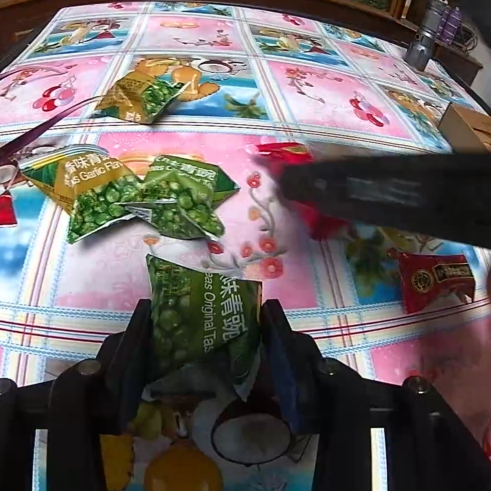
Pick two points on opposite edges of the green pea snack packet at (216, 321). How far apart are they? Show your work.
Physical span: about 3.7 cm
Edges: (151, 315), (259, 326)
Span in pixels = sqrt((259 - 151)^2 + (326 - 315)^2) = 109 px
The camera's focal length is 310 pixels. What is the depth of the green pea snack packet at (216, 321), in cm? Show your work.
Distance = focal length * physical span / span in pixels = 310 * 3.7 / 109 = 10.5 cm
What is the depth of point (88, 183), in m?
0.14
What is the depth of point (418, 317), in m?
0.14
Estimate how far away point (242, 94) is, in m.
0.25
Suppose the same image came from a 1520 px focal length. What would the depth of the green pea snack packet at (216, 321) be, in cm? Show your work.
Distance = focal length * physical span / span in pixels = 1520 * 3.7 / 109 = 51.6 cm
